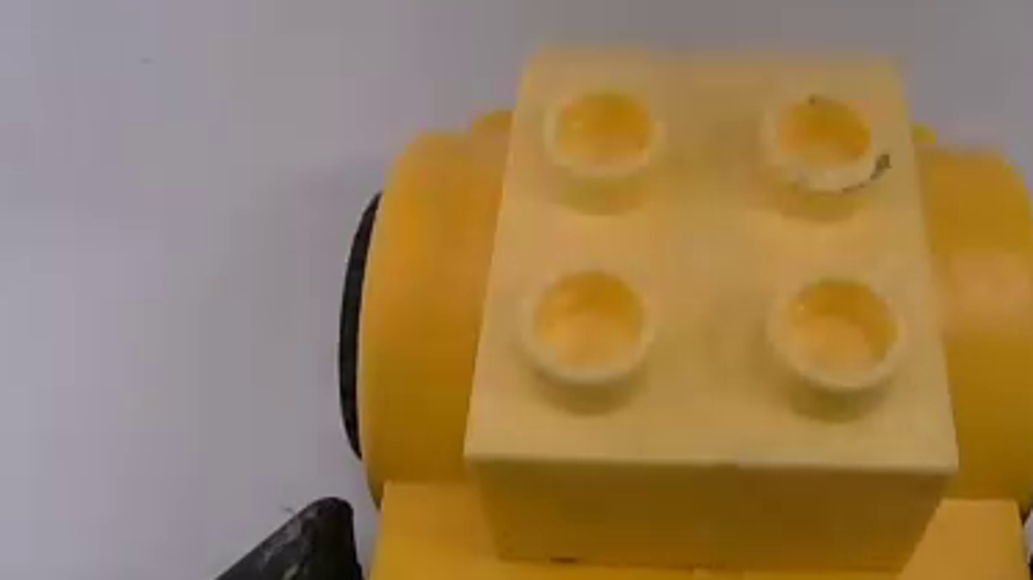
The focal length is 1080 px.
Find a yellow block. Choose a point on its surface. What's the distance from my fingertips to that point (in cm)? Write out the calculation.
Where the fingertips would meet: pixel (678, 567), depth ≈ 9.5 cm
Yellow block: pixel (713, 388), depth ≈ 7.0 cm
Ahead = object depth - fingertip depth = 7.0 - 9.5 = -2.5 cm
Right of the fingertips ≈ 0.2 cm
Down from the fingertips ≈ -2.1 cm
Straight-line distance = √(ahead² + right² + down²) = √((-2.5)² + 0.2² + (-2.1)²) = 3.3 cm
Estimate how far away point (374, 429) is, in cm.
8.4
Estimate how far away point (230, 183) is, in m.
0.13
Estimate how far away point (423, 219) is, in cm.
8.7
